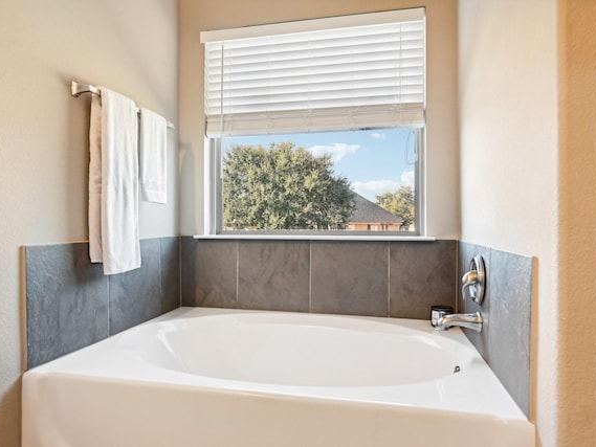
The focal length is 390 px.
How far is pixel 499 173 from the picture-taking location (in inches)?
49.1

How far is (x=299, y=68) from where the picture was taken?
213cm

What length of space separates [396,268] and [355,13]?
1338mm

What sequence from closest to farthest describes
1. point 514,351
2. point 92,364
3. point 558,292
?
point 558,292 → point 514,351 → point 92,364

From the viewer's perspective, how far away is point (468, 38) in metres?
1.68

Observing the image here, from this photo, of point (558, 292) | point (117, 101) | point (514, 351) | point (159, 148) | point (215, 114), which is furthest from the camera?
point (215, 114)

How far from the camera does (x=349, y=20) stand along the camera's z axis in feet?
6.61

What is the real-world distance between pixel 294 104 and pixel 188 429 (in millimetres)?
1652

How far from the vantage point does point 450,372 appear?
4.93ft

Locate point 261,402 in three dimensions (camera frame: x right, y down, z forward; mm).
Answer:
(-101, 493, 1064)

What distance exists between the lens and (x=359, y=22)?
200 cm

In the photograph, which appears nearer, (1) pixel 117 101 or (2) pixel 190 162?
(1) pixel 117 101

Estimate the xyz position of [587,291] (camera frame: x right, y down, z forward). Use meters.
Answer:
(0.59, 0.14, 0.79)

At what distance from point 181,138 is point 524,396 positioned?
200 centimetres

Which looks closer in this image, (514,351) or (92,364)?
(514,351)

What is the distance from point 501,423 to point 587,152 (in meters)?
0.65

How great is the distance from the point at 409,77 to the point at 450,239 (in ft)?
2.80

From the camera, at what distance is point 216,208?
2310 millimetres

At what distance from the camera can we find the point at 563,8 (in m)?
0.81

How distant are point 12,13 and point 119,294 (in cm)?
110

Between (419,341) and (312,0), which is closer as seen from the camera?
(419,341)

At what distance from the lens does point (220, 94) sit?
222cm

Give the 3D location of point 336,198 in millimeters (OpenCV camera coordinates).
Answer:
(216, -141, 2166)
